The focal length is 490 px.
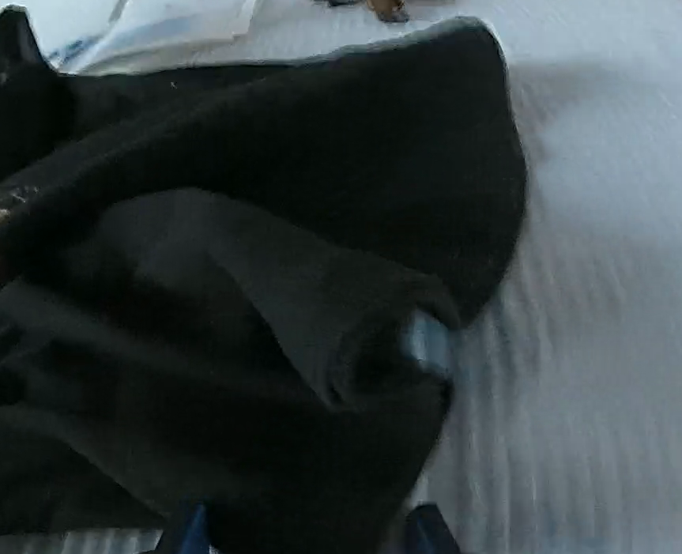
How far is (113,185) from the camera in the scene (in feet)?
0.521

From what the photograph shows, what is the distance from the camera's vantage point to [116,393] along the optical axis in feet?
0.443

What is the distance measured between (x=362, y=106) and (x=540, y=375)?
0.392 ft

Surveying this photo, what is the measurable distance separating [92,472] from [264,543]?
62mm

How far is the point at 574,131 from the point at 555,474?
0.585ft

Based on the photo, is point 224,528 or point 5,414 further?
point 5,414

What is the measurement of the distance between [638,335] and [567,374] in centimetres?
3.4

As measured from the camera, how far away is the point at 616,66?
0.281 m

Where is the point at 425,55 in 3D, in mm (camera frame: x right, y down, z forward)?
(39, -101, 203)

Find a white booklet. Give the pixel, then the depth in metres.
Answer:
(193, 17), 0.391 metres

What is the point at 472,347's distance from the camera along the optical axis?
14.9 centimetres

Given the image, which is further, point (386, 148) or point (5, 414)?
point (386, 148)

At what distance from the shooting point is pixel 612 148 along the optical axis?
21.5cm

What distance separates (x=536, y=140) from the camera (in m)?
0.220

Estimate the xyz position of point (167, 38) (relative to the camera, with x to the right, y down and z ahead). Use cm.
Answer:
(-13.8, -21.0, 36.2)

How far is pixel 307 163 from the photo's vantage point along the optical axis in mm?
181

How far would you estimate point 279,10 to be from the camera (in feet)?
1.272
